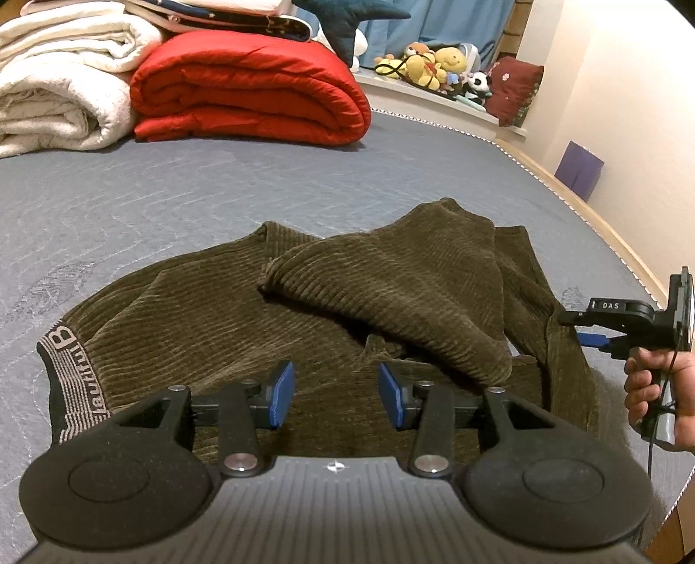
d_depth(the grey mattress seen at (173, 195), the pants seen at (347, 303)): 167 millimetres.
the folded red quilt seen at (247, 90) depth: 594 millimetres.
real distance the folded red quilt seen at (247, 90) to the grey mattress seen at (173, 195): 319 millimetres.
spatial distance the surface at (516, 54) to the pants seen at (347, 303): 1918 millimetres.
